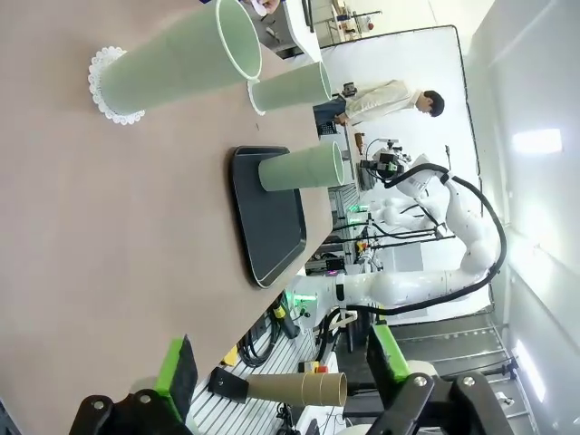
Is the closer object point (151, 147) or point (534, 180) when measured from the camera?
point (151, 147)

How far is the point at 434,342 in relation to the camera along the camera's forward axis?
403.9cm

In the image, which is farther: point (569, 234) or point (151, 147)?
point (569, 234)

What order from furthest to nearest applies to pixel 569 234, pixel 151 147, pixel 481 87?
1. pixel 481 87
2. pixel 569 234
3. pixel 151 147

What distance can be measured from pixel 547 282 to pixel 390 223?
2.352 metres

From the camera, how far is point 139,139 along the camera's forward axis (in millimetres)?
349

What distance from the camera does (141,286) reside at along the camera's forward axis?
1.073ft

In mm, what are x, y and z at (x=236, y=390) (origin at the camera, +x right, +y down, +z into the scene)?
(-111, 388, 703)

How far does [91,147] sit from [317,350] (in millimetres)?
1222

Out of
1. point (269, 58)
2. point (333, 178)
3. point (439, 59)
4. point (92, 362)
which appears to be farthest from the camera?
point (439, 59)

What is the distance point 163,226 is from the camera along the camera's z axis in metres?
0.377

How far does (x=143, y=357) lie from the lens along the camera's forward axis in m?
0.308

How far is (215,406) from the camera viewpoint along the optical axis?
63.2cm

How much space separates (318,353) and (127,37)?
1265mm

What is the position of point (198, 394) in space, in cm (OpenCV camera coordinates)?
(-17.3, 34.0, 58.6)

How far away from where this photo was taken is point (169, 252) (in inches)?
15.03

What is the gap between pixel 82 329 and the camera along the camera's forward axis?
0.792ft

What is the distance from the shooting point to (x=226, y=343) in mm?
475

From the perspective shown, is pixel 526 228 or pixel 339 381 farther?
pixel 526 228

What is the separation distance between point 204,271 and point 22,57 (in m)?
0.353

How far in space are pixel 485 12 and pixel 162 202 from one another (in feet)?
16.370

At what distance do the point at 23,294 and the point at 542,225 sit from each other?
4340 millimetres

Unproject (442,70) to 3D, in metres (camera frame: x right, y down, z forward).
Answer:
(1.777, -1.736, 3.115)
